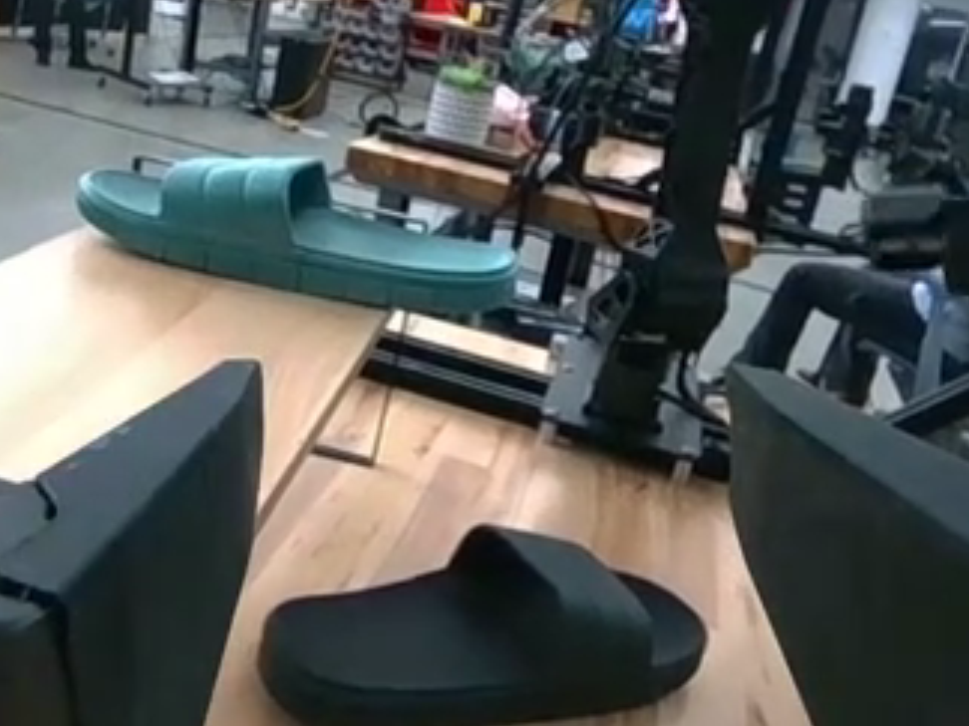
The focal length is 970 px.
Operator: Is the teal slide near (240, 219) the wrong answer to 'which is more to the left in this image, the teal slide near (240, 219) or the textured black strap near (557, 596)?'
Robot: No.
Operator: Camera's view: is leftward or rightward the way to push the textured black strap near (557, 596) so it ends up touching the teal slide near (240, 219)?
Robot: Leftward.
